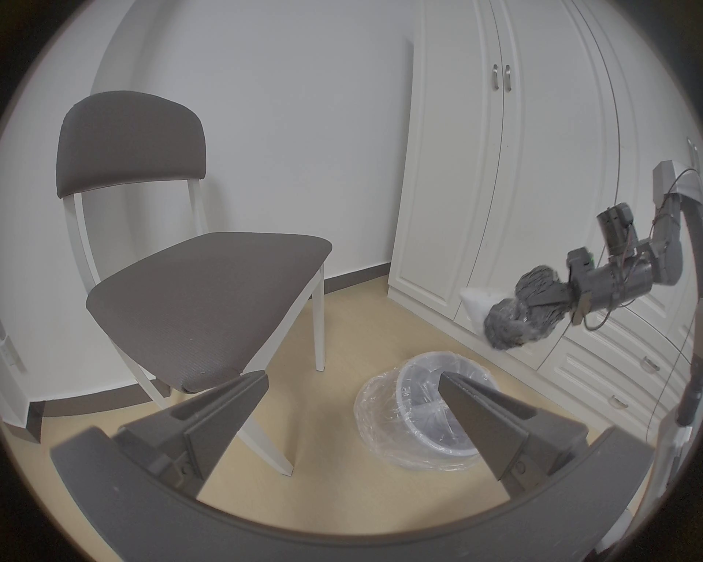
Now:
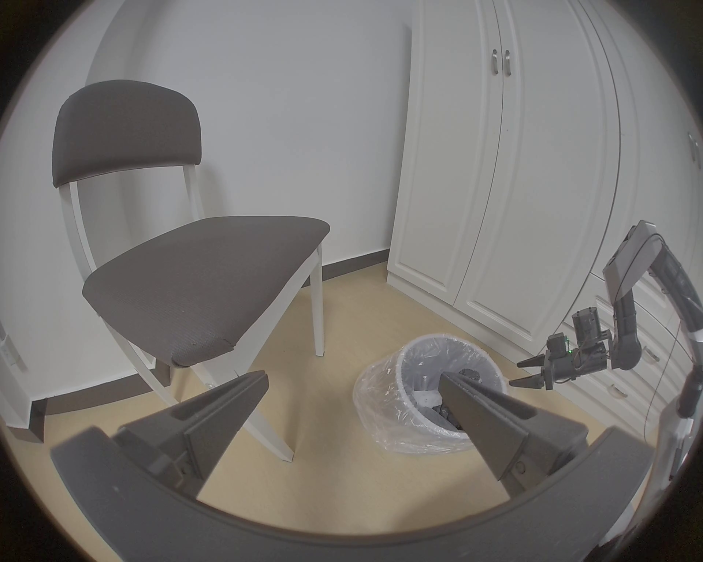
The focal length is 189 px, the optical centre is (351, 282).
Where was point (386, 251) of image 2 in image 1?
[386, 265]
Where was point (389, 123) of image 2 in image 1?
[391, 138]
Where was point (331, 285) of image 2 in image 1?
[332, 299]
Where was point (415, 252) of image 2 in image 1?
[415, 267]
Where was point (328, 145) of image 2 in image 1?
[331, 160]
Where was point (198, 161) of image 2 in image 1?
[202, 176]
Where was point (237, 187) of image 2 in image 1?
[241, 201]
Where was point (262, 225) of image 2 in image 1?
[266, 244]
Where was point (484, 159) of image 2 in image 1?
[484, 175]
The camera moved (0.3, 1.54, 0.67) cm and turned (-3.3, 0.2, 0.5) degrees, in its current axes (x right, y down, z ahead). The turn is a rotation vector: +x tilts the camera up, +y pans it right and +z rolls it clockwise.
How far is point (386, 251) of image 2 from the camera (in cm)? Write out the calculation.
In image 1: (386, 265)
Lens distortion: small
With the camera's turn undone = (386, 265) rotated by (3.3, -0.2, -0.5) degrees = (385, 254)
Shift in y = 254 - 251 = 3 px, too small to triangulate
Estimated depth ≈ 126.0 cm
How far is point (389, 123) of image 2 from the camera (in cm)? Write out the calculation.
In image 1: (391, 138)
Lens distortion: too large to triangulate
Estimated depth ≈ 80.2 cm
